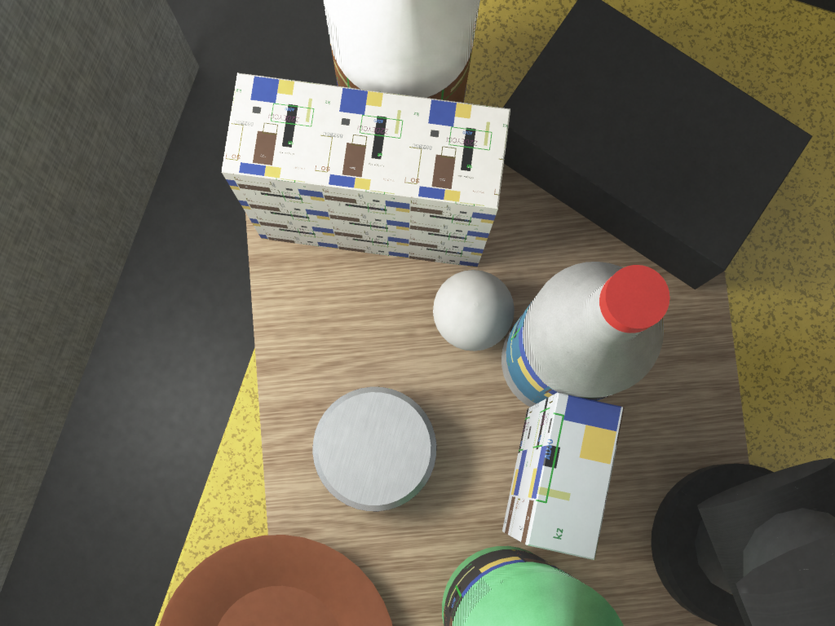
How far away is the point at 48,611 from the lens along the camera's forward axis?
4.936ft

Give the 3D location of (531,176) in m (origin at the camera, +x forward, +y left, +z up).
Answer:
(0.842, -0.083, 0.099)

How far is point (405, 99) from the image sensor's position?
0.666 metres

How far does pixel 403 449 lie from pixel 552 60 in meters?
0.282

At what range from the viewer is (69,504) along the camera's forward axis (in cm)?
152.4

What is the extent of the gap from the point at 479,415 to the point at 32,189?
589 millimetres

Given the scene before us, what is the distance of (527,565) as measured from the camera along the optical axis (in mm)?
641

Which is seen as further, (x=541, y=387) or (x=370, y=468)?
(x=370, y=468)

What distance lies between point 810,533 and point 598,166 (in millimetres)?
308

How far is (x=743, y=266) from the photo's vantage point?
0.847 meters

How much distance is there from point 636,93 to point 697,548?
309 mm

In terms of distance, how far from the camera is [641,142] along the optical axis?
2.542 feet

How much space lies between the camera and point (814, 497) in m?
0.644

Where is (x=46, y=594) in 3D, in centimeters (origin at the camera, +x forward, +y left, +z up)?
(150.7, 48.3, -36.7)

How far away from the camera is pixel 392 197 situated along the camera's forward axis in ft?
2.182

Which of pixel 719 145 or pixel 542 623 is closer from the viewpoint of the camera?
pixel 542 623

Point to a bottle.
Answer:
(587, 333)
